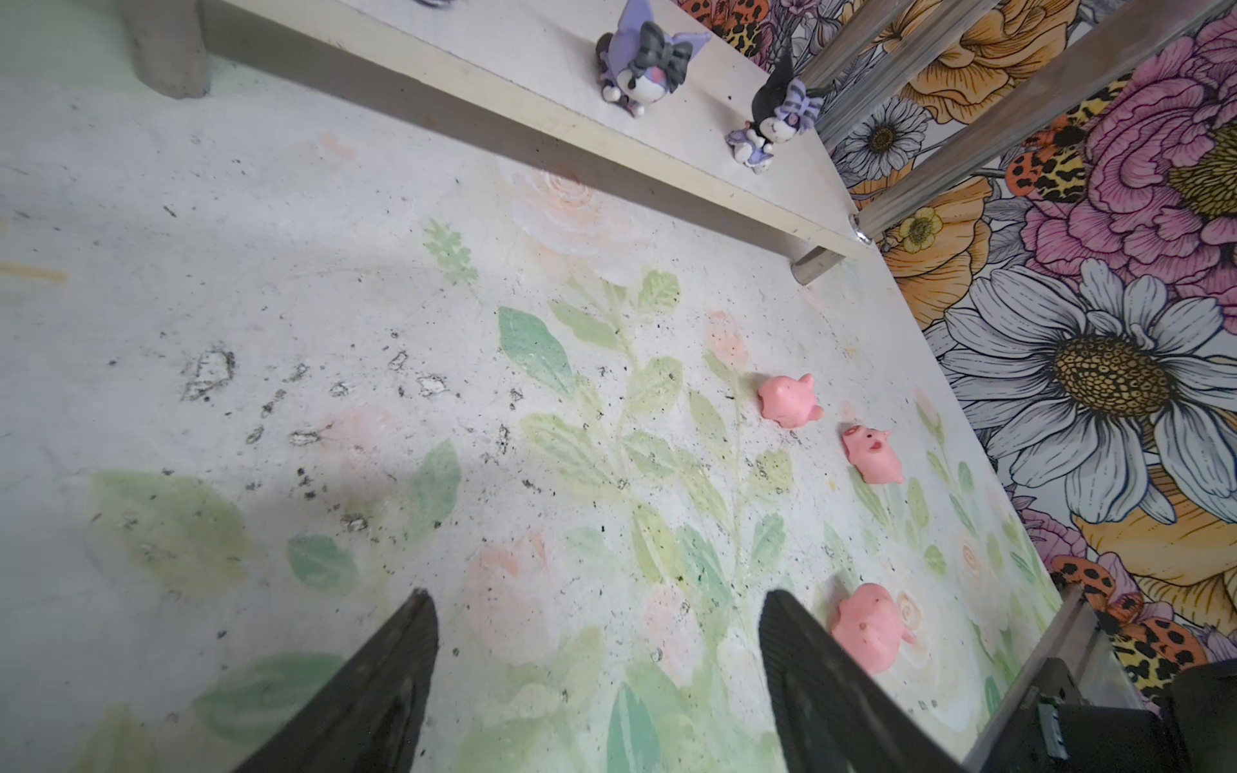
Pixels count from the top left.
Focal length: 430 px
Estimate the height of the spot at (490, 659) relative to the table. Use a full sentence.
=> The spot at (490, 659) is 0.0 cm above the table.
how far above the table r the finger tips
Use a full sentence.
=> The fingertips are 8.3 cm off the table.
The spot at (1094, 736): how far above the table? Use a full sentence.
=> The spot at (1094, 736) is 3.9 cm above the table.
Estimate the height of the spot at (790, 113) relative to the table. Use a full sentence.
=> The spot at (790, 113) is 10.5 cm above the table.
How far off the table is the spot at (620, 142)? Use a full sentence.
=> Measured up from the table, the spot at (620, 142) is at 6.1 cm.
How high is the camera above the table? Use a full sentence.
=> The camera is 17.3 cm above the table.
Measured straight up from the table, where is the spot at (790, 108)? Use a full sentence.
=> Measured up from the table, the spot at (790, 108) is at 10.7 cm.
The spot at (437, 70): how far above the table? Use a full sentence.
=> Relative to the table, the height of the spot at (437, 70) is 5.7 cm.
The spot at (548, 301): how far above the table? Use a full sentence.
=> Measured up from the table, the spot at (548, 301) is at 0.0 cm.
